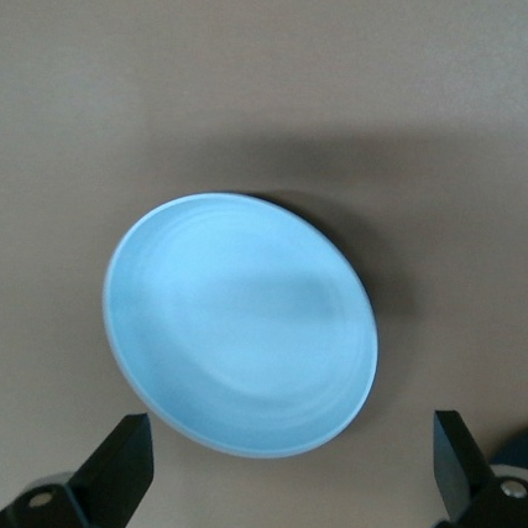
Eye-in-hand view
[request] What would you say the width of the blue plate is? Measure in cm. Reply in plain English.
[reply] 19.6cm, roughly.
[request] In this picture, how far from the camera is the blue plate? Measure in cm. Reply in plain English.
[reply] 35.0cm from the camera.
